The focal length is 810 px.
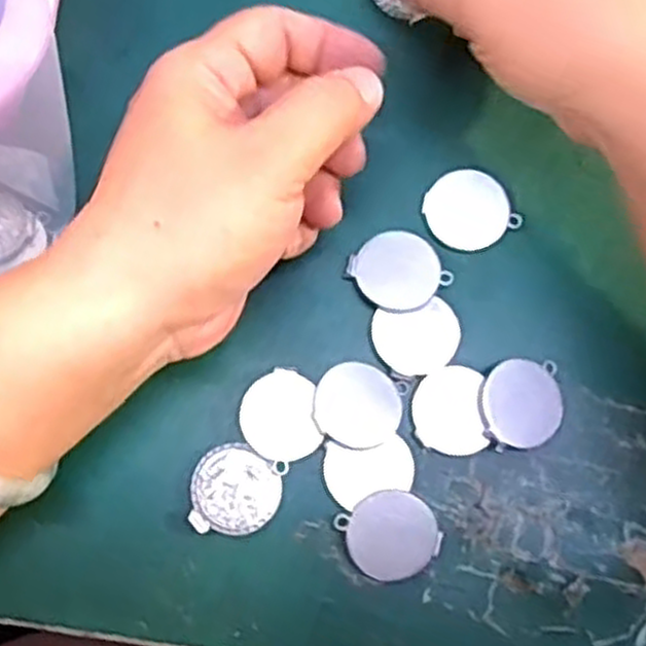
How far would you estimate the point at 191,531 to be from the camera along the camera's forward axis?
268 millimetres

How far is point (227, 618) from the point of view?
267mm

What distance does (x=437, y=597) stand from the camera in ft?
0.896

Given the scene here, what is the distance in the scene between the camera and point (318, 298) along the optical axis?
284 millimetres

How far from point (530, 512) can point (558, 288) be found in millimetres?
78

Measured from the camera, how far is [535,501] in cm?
27.9

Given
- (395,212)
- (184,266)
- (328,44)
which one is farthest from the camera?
(395,212)

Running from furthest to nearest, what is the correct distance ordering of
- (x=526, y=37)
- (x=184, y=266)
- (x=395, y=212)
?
(x=395, y=212)
(x=526, y=37)
(x=184, y=266)

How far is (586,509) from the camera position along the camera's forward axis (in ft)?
0.919

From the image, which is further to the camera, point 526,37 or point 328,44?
point 328,44

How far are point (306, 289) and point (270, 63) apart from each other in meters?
0.080

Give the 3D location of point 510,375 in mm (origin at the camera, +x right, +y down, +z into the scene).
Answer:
(63, 18, 279)

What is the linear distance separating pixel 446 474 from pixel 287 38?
0.152 meters

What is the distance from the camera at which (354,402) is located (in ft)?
0.904

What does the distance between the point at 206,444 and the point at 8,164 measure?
118 mm

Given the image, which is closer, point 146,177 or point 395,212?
point 146,177

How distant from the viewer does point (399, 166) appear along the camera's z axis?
292 millimetres

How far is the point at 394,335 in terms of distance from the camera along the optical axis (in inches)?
11.07

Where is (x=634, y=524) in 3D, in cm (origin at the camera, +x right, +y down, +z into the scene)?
(10.3, 6.7, 28.1)

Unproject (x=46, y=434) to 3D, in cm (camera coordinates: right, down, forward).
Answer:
(-7.7, 3.1, 22.3)

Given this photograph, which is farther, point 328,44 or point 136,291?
point 328,44

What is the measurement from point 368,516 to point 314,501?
1.9 cm

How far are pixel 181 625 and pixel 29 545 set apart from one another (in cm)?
5.7
